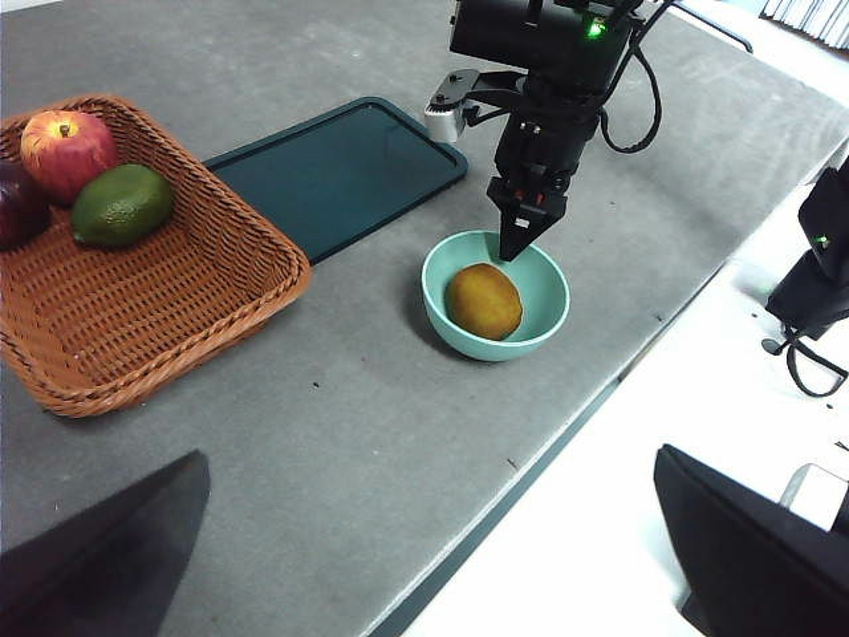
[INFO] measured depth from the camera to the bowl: 49 cm
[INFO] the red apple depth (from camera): 47 cm
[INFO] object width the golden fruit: 7 cm
